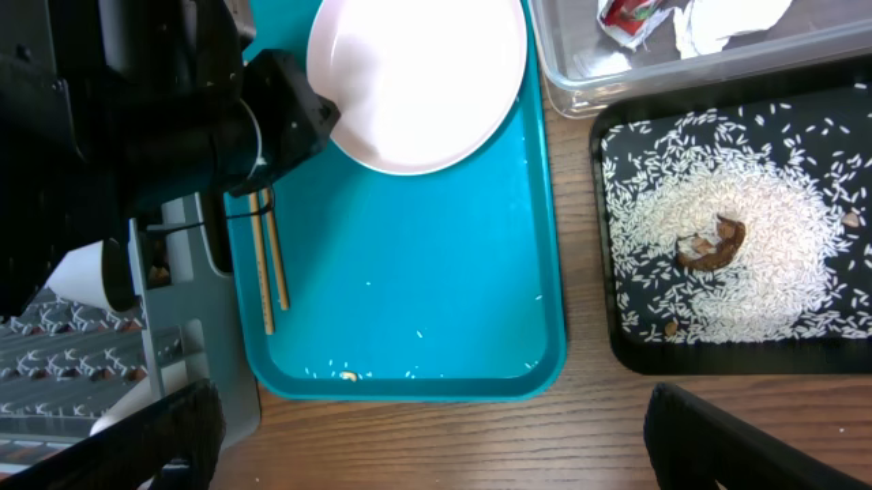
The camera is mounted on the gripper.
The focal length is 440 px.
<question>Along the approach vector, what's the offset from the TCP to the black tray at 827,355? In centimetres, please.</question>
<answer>17</answer>
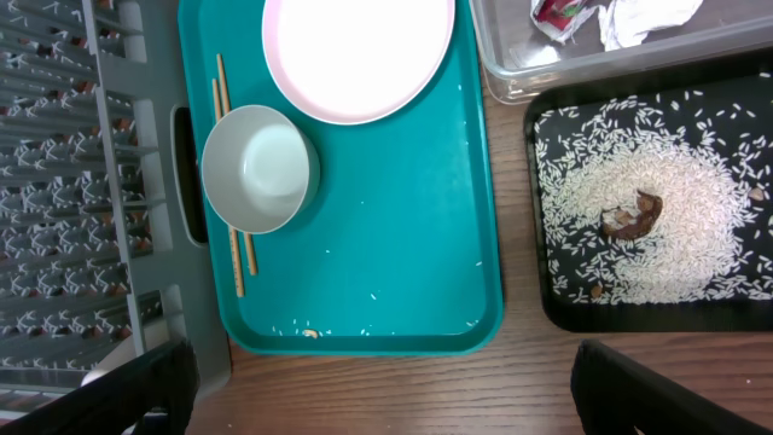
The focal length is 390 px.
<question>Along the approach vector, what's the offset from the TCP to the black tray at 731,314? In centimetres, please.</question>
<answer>17</answer>
